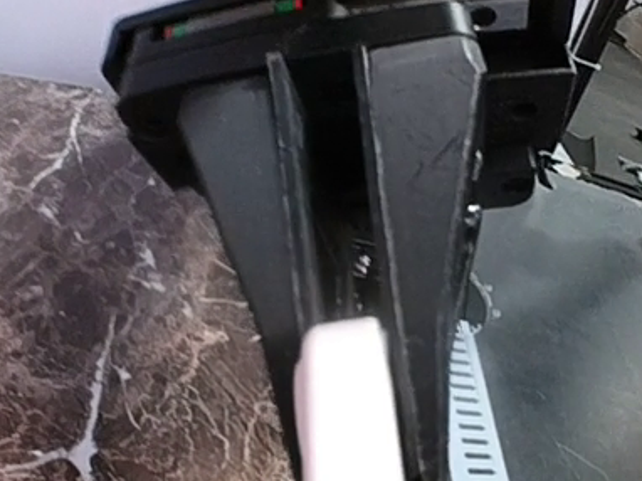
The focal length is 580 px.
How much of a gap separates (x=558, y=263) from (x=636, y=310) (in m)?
0.090

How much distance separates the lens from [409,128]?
0.314 ft

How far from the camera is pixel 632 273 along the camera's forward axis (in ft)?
1.797

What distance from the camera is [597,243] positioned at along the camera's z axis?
0.577 metres

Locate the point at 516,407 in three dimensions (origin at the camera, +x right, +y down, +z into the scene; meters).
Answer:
(0.130, 0.111, 0.358)

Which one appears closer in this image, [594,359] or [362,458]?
[362,458]

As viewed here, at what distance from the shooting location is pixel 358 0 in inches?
4.31

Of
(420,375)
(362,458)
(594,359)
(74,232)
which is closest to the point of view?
(362,458)

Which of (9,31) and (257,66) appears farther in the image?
(9,31)

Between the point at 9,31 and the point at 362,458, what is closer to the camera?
the point at 362,458

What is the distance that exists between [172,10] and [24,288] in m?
0.283

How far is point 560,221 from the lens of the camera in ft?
1.958

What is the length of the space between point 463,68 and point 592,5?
604 mm

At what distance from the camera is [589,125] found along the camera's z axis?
3.446m

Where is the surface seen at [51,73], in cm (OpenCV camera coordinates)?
(-33.0, -20.4, 63.4)

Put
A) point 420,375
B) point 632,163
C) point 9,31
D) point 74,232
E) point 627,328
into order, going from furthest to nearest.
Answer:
point 632,163
point 9,31
point 627,328
point 74,232
point 420,375

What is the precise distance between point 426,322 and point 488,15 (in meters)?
0.062

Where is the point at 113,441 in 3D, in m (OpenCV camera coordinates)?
(-0.108, 0.102, 0.273)

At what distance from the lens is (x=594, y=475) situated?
0.324 meters

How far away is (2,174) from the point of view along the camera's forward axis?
16.65 inches

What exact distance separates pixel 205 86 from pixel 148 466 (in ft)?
0.736

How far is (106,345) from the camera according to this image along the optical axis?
0.322 m

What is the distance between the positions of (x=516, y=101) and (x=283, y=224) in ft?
0.197
